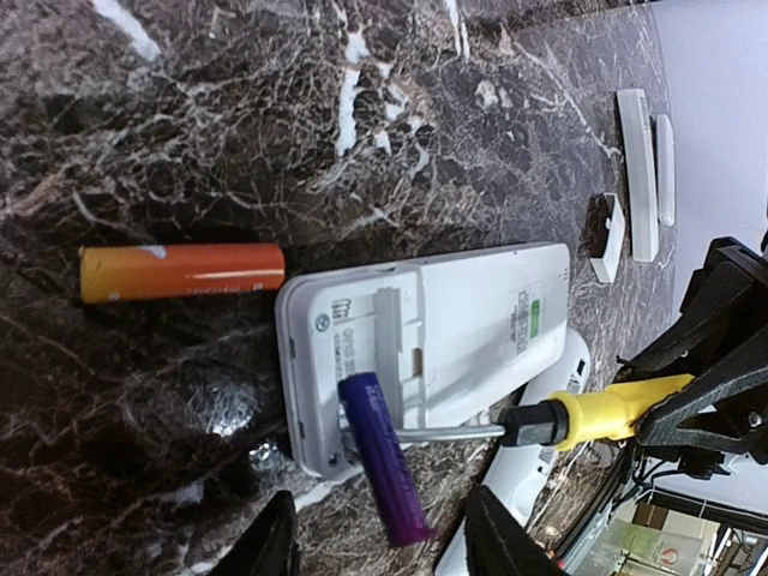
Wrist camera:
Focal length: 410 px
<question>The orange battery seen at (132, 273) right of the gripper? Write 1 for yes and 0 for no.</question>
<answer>0</answer>
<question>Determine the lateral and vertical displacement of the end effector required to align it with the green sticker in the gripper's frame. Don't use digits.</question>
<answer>Six centimetres right, then two centimetres up</answer>
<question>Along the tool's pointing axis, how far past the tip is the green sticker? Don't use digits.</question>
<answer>Seven centimetres</answer>
